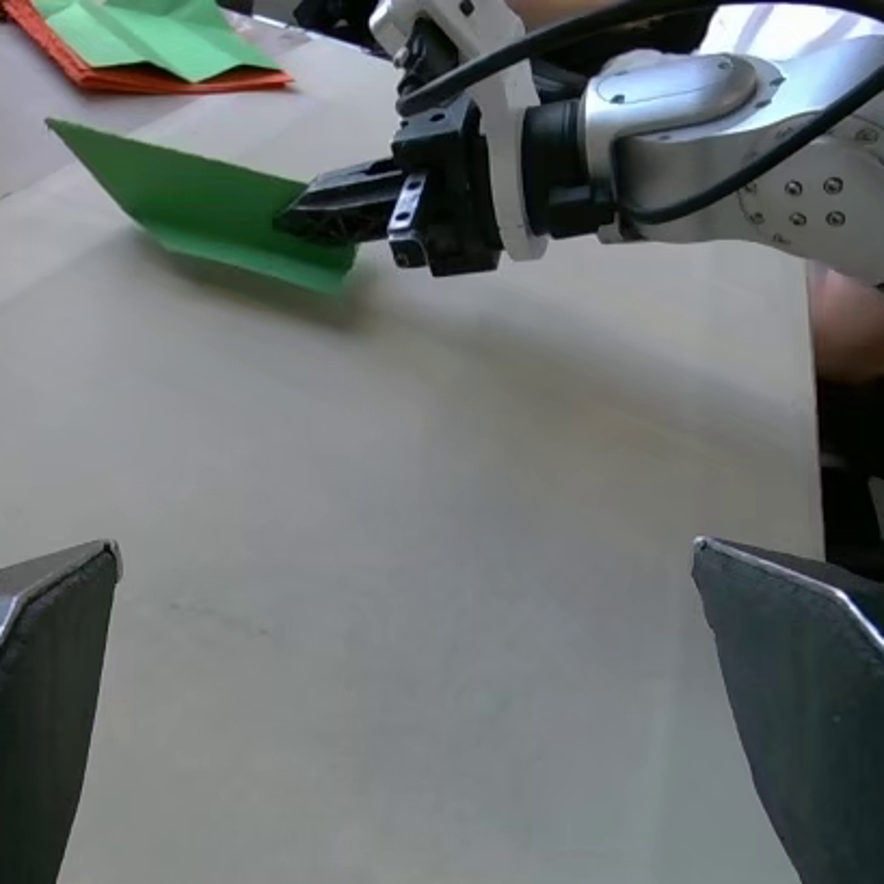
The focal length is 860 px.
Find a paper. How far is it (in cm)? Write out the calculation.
Pixel: (204, 206)
Endpoints: (184, 251), (210, 160)
Apparent size = sqrt((210 - 184)^2 + (251 - 160)^2) = 95 px
True size ≈ 4.1 cm
Distance from the camera = focal length * true size / apparent size = 860 * 4.1 / 95 = 37.1 cm
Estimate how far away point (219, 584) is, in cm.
25.3
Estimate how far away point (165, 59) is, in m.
0.527
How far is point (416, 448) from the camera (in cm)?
31.5
